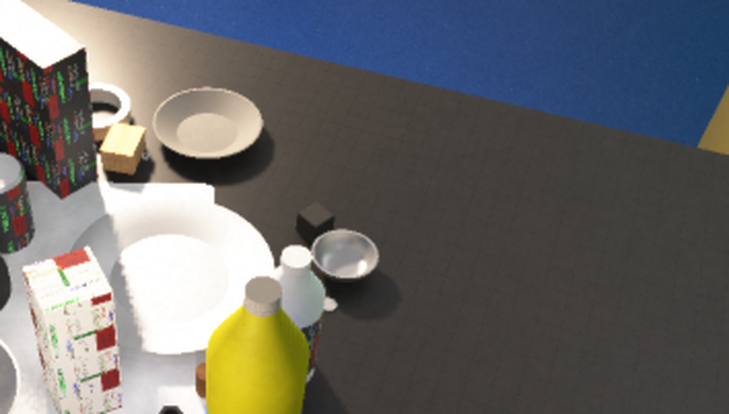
### What is the distance between pixel (231, 231) and the box located at (33, 91), measured point to point?
[A] 297 mm [B] 496 mm
[A]

### At what distance from the camera does the box located at (33, 91) appear?
[A] 309 mm [B] 740 mm [C] 478 mm [D] 1146 mm
[D]

### Tell me the distance between the camera and the bottle located at (254, 406).
[A] 802 mm [B] 1422 mm [C] 2519 mm
[A]

### Roughly how far is the bottle located at (254, 406) from pixel (89, 371) in the actual scene?
[A] 421 mm [B] 242 mm
[B]

### Find the real distance, not the image one, between pixel (336, 281) and pixel (132, 116).
[A] 213 mm [B] 419 mm
[B]

### distance from camera to pixel (244, 73)?
[A] 412 mm [B] 782 mm [C] 1484 mm
[C]

### does the camera sit more than 2000 mm from pixel (231, 231)
[A] No [B] Yes
[A]

